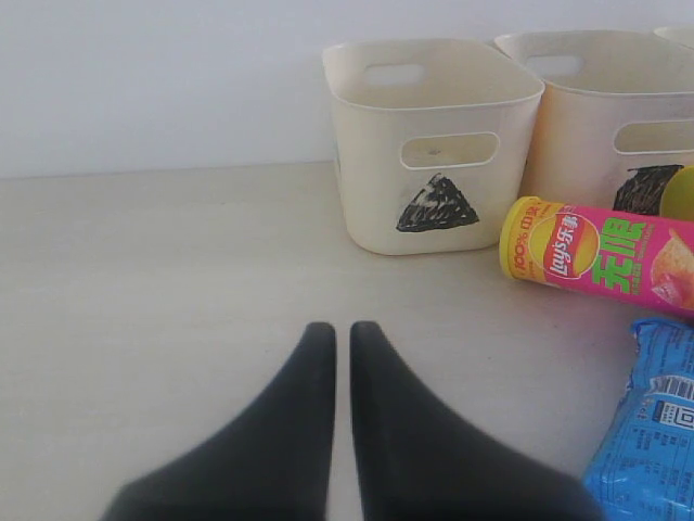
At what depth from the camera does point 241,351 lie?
0.392m

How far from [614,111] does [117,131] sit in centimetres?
53.9

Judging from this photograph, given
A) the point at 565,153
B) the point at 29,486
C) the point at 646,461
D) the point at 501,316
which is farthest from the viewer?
the point at 565,153

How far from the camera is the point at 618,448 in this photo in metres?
0.253

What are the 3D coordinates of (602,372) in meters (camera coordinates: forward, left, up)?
(0.366, -0.175, -0.093)

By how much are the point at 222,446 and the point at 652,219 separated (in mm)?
347

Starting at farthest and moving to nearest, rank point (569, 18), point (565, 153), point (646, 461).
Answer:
1. point (569, 18)
2. point (565, 153)
3. point (646, 461)

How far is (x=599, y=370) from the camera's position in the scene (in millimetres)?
367

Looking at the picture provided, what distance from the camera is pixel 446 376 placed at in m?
0.366

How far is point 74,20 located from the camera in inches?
22.92

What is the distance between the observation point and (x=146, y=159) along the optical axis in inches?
26.59

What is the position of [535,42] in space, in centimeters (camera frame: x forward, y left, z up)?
(61.8, -21.8, 22.2)

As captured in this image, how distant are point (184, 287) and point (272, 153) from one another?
0.272 m

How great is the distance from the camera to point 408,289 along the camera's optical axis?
45.1cm

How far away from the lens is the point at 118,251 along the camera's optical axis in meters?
0.516

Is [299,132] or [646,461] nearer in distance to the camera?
[646,461]

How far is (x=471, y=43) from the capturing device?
0.594 meters

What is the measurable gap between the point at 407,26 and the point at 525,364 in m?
0.411

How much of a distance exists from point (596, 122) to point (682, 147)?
0.119m

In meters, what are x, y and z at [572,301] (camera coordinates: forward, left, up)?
(0.431, -0.182, -0.052)

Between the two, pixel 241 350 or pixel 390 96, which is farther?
pixel 390 96

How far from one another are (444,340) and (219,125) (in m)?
0.408

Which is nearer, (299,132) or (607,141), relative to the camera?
(607,141)
